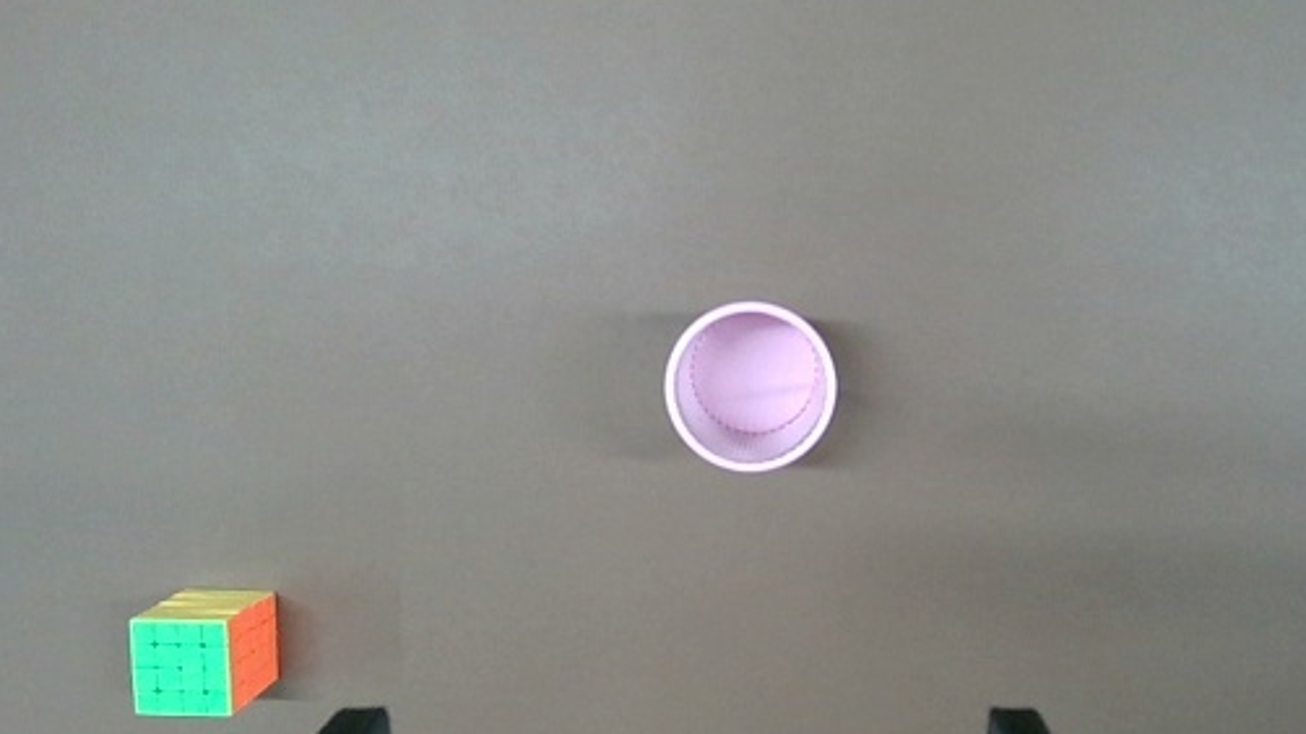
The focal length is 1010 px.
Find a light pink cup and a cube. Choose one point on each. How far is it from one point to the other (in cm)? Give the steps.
Light pink cup: pixel (750, 370), depth ≈ 62.5 cm
Cube: pixel (201, 649), depth ≈ 59.4 cm
Gap in the image plane ≈ 36.5 cm
Depth gap = 62.5 - 59.4 = 3.1 cm
Straight-line distance = sqrt(gap in the image plane^2 + depth gap^2) = sqrt(36.5^2 + 3.1^2) = 36.6 cm
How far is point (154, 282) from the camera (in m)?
0.63
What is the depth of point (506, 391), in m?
0.63
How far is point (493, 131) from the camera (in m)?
0.62
